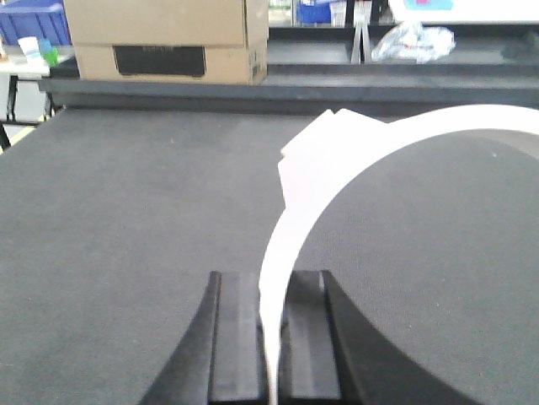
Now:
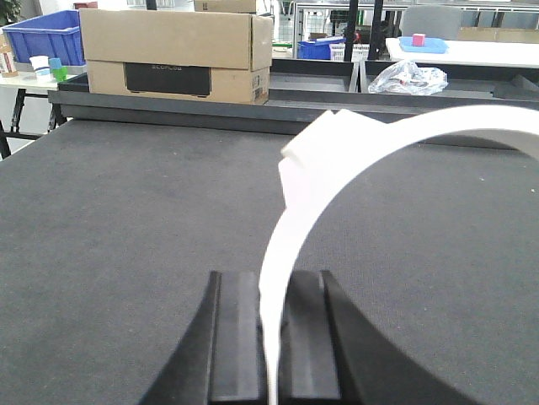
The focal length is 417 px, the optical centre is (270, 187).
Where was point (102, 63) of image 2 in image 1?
[91, 47]
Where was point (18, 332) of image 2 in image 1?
[20, 347]
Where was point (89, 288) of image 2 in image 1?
[90, 297]
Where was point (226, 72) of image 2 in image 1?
[220, 50]
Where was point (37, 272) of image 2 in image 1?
[36, 281]
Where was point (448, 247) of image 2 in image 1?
[460, 233]
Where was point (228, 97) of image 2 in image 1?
[224, 76]
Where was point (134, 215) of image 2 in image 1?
[133, 212]
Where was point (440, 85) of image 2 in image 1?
[447, 47]
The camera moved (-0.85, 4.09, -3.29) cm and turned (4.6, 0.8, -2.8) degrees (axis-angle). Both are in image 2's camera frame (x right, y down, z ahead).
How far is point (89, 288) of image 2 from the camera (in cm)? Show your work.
Same point in image 1: (90, 297)
Lens distortion: small
Without the rotation = (90, 297) rotated by (-4.6, -0.8, 2.8) degrees = (72, 325)
Disparity in y = 325 - 288 = 37 px
Pixels from centre = 325 - 187 = 138 px
Depth = (focal length * move down - pixels from centre * move ahead) / disparity = (417 * 4.09 - 138 * (-3.29)) / 37 = (1705.53 - (-454.02)) / 37 = 2159.55 / 37 = 58.4 cm
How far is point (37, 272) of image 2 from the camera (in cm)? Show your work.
Same point in image 1: (36, 281)
Lens distortion: small
Without the rotation = (36, 281) rotated by (-4.6, -0.8, 2.8) degrees = (18, 306)
Disparity in y = 306 - 272 = 34 px
Pixels from centre = 306 - 187 = 119 px
Depth = (focal length * move down - pixels from centre * move ahead) / disparity = (417 * 4.09 - 119 * (-3.29)) / 34 = (1705.53 - (-391.51)) / 34 = 2097.04 / 34 = 61.7 cm
